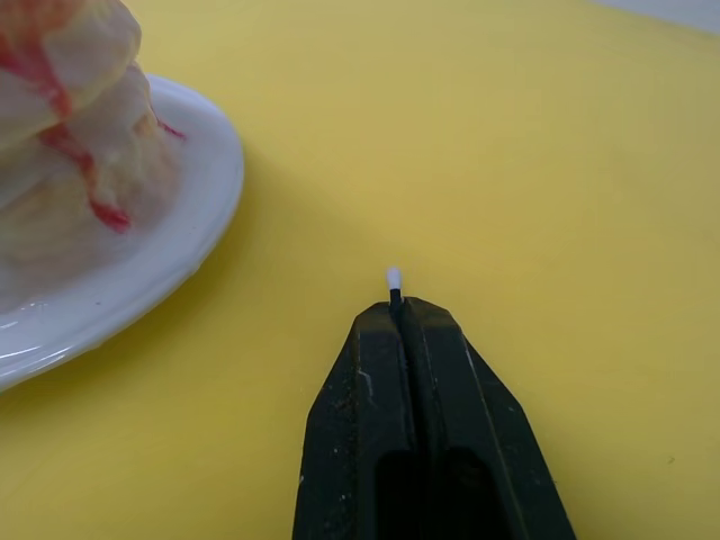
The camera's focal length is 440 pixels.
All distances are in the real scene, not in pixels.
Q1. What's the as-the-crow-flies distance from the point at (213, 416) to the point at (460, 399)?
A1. 5.4cm

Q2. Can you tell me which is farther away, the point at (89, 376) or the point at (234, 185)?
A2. The point at (234, 185)

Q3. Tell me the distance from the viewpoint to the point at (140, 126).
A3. 9.9cm

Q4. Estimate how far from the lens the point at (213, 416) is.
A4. 9.0cm

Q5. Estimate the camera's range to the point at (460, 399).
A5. 6.3cm

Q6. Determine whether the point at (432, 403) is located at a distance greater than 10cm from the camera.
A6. No

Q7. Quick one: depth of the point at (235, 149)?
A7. 12.8cm

